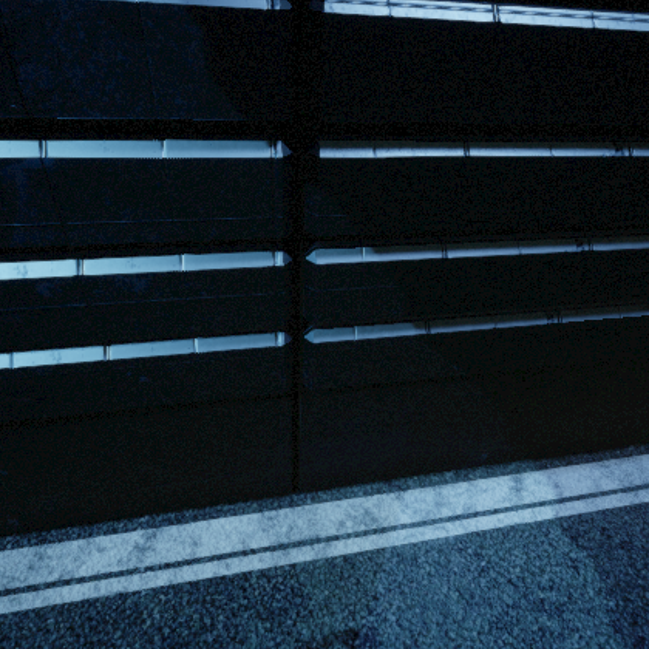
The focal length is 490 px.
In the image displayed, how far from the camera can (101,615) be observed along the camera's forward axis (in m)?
5.88

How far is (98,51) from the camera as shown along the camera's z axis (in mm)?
2943

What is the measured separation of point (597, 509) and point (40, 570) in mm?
7117

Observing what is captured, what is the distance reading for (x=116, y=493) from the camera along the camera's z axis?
627cm

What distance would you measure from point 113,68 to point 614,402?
7036 mm

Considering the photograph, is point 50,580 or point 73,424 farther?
point 50,580

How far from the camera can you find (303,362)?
5.08 metres

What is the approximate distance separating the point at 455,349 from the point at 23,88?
13.8 feet

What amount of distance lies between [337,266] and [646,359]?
462 centimetres

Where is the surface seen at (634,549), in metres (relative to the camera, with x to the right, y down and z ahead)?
(4.09, 2.92, 6.47)

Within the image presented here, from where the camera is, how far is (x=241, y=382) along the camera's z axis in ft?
16.5

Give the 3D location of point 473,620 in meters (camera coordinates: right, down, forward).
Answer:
(1.74, 3.37, 5.86)

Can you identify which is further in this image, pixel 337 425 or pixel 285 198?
pixel 337 425

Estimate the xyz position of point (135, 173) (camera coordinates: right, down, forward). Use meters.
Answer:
(-1.31, -1.07, 3.47)

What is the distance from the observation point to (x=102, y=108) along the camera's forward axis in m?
3.16

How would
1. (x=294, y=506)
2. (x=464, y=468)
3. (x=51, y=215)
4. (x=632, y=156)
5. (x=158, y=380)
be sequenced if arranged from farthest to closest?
(x=464, y=468)
(x=294, y=506)
(x=158, y=380)
(x=632, y=156)
(x=51, y=215)

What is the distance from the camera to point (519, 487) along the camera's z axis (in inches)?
280

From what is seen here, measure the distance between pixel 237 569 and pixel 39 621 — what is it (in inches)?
82.2

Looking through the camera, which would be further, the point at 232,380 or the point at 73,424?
the point at 73,424

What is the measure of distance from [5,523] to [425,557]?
5046mm

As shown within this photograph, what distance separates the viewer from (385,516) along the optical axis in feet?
22.2

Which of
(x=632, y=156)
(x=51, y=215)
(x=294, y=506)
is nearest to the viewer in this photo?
(x=51, y=215)

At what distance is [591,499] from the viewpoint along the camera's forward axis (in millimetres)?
6979
